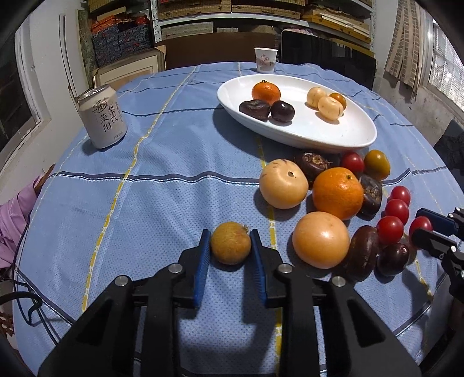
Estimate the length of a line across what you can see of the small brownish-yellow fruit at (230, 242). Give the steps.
Real size: about 2.9 cm
Endpoints: (230, 221), (230, 265)
Apparent size = 265 - 221 = 44 px
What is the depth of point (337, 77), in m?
0.51
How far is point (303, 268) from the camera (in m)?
0.11
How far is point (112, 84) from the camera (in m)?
0.98
